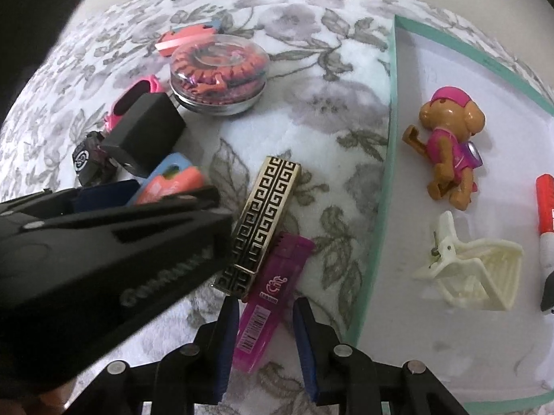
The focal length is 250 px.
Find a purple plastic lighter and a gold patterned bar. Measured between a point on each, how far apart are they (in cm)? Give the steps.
Purple plastic lighter: pixel (268, 297), depth ~ 12.5 cm
Gold patterned bar: pixel (257, 223), depth ~ 12.9 cm
Offset across the image ~ 3.9 cm
Depth offset = 12.9 - 12.5 = 0.4 cm
Straight-line distance = sqrt(offset across the image**2 + depth offset**2) = sqrt(3.9**2 + 0.4**2) = 3.9 cm
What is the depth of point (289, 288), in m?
0.13
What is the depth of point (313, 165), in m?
0.15
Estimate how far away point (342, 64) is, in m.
0.16
